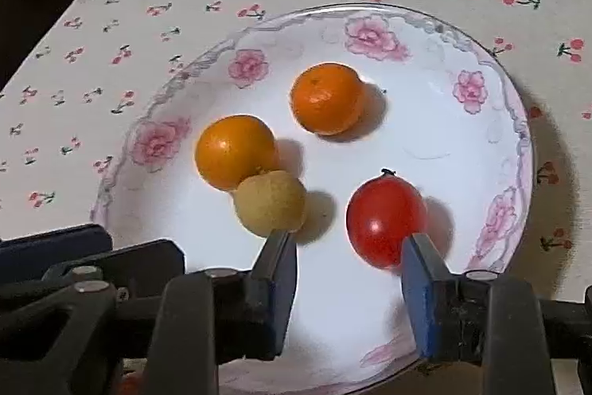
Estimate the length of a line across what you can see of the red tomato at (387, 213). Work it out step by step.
Actual size ~ 3.1 cm
Endpoints: (357, 252), (410, 185)
Size in pixels = sqrt((410 - 357)**2 + (252 - 185)**2) = 85 px
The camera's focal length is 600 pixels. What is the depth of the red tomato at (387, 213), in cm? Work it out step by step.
Distance = focal length * actual size / size in pixels = 600 * 3.1 / 85 = 21.9 cm
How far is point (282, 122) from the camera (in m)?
0.285
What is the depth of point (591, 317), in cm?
8.3
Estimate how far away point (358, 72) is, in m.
0.286
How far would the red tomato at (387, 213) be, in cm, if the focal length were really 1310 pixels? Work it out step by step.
Distance = focal length * actual size / size in pixels = 1310 * 3.1 / 85 = 47.8 cm
